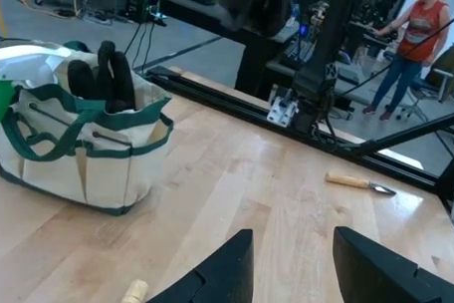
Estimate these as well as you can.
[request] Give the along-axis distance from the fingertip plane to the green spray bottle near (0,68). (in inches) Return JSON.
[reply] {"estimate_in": 7.3}
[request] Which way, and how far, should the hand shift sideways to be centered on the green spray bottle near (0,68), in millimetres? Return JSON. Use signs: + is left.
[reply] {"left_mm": 229}
